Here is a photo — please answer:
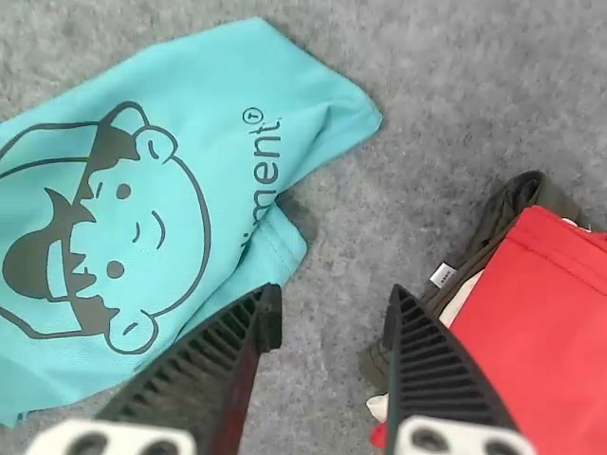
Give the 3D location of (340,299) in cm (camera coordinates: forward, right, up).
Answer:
(26.8, 1.7, -4.5)

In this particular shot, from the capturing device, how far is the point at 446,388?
91 mm

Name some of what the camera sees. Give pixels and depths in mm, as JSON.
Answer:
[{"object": "table", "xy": [455, 114], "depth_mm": 261}, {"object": "red shirt", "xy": [541, 314], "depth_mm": 210}]

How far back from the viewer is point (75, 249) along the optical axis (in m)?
0.246

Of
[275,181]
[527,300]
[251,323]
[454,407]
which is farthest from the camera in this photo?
[275,181]

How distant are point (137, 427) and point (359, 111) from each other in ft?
0.690

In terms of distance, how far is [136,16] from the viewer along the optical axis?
24.1 cm

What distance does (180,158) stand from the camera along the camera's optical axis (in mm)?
243

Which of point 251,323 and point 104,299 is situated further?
point 104,299

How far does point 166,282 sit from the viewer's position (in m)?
0.248

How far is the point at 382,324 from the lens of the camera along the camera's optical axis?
0.272m

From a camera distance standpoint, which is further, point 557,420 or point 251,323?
point 557,420

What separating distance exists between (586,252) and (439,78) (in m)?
0.127

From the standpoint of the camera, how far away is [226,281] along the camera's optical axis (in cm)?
25.5

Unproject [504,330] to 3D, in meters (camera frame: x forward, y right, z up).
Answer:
(0.214, 0.096, -0.051)

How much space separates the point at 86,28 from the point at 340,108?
0.149 m

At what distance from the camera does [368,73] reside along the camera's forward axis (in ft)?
0.833

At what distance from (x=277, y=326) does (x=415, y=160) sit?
0.560ft
